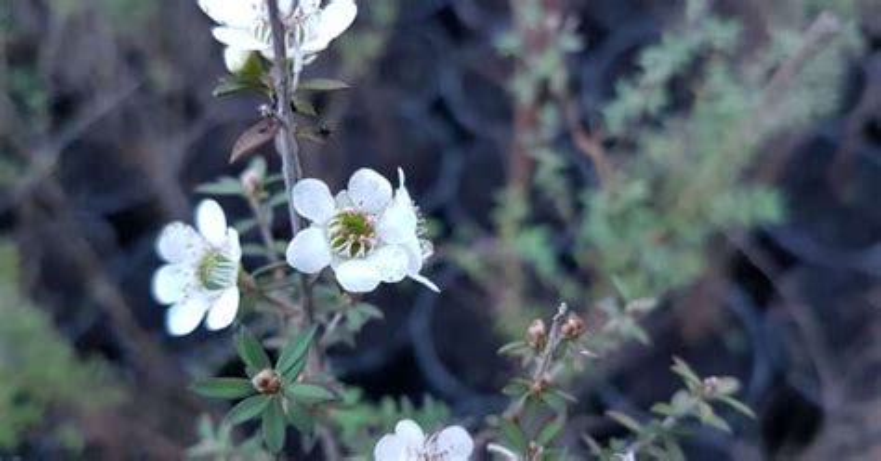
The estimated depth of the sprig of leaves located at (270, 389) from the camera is 18.5 cm.
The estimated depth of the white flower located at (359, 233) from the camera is 19.2 cm.
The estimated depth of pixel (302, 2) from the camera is 19.1 cm.
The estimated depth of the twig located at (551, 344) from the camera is 19.0 cm.
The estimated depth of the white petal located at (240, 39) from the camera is 18.7 cm.
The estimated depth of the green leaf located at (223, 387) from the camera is 18.7 cm.
